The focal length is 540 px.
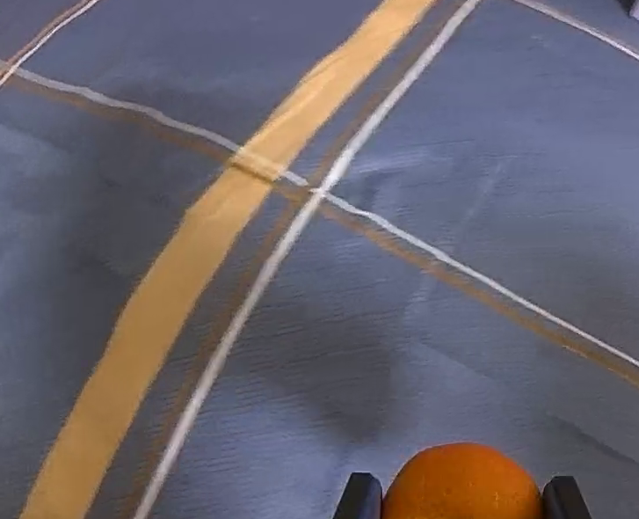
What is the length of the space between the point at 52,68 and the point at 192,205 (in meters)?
0.158

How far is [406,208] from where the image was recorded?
0.233 m

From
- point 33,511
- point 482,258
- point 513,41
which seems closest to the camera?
point 33,511

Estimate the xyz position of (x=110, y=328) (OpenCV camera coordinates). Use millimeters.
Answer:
(-85, 24, 204)

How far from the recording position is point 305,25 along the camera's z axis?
11.78 inches

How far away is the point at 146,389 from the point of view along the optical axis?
0.192m

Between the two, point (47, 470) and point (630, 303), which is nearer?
point (47, 470)

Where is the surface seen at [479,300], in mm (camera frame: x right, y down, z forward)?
(64, 16, 210)

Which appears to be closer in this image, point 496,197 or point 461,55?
point 496,197

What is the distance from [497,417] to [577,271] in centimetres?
7.9

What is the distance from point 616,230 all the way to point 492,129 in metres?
0.080

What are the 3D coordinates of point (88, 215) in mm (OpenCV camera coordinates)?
(-107, -23, 231)

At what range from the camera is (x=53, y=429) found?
0.602 ft

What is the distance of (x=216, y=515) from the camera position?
16.9 cm

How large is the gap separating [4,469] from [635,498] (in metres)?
0.249

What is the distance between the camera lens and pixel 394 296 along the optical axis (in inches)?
8.30

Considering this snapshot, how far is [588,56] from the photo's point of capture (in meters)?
0.300

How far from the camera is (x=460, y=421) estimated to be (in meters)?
0.185

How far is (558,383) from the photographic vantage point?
0.192 m

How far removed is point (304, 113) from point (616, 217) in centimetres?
16.1

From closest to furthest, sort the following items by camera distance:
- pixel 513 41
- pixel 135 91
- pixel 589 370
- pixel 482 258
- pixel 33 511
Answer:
pixel 33 511 < pixel 589 370 < pixel 482 258 < pixel 135 91 < pixel 513 41

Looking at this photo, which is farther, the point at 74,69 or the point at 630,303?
the point at 74,69

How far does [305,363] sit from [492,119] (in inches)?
6.25
